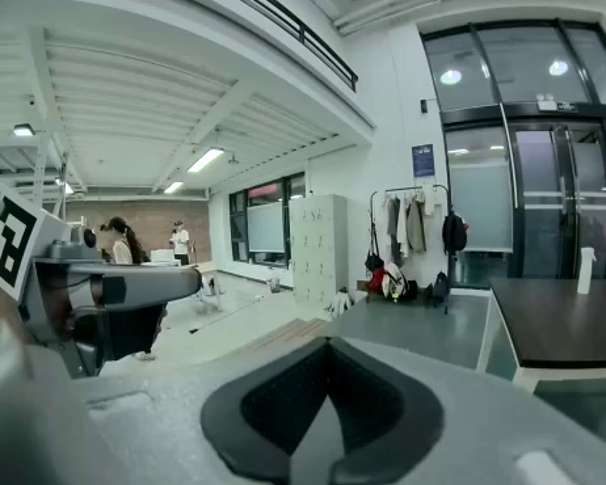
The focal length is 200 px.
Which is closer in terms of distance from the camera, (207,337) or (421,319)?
(421,319)

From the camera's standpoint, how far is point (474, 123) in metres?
2.002

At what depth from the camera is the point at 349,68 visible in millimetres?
2652

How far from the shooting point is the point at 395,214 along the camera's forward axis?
230.5cm

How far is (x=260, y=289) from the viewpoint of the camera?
4.607 meters

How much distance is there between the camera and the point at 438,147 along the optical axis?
2203 mm

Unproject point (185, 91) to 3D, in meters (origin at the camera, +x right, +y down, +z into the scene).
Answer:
(-1.359, -1.668, 1.795)

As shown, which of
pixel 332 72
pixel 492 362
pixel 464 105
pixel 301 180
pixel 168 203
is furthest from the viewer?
pixel 168 203

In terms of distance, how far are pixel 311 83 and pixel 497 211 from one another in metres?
2.898

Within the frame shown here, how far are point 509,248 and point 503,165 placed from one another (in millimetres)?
1179

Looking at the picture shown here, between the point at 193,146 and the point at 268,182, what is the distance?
2315mm

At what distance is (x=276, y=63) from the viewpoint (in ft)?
4.607

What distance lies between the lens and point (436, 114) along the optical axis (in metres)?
2.156

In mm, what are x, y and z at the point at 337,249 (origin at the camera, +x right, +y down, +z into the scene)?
(530, 113, 3019)

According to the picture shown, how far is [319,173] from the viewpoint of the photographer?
3531mm

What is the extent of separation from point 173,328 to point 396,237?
3467mm

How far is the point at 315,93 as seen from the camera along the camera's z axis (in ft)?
5.884

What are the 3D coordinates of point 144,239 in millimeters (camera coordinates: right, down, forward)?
(-4687, -96, 5238)

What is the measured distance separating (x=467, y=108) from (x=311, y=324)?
3.764 meters

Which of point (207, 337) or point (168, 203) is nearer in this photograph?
point (207, 337)

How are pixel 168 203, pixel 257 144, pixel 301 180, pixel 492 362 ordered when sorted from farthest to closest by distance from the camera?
1. pixel 168 203
2. pixel 301 180
3. pixel 257 144
4. pixel 492 362

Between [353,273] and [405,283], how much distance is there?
3.413ft

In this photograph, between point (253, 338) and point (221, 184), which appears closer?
point (253, 338)
